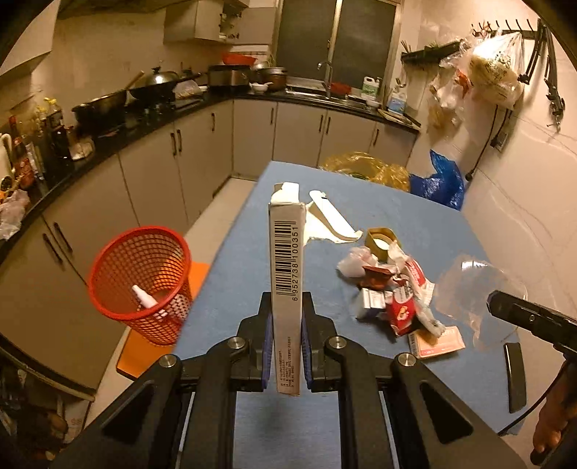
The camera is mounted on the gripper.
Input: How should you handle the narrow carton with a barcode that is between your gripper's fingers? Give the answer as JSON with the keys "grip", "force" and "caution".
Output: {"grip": "pinch it across its narrow width", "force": "light", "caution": "avoid crushing or bending the thin carton"}
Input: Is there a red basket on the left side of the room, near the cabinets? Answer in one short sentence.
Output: Yes, a red basket is there near the cabinets.
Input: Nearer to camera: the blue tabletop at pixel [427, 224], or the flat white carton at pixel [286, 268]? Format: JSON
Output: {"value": "flat white carton"}
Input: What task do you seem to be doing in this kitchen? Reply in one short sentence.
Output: I seem to be picking up packaging and other litter from the table, perhaps to clear it.
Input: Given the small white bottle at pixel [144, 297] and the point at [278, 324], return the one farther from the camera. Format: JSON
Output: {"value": "small white bottle at pixel [144, 297]"}
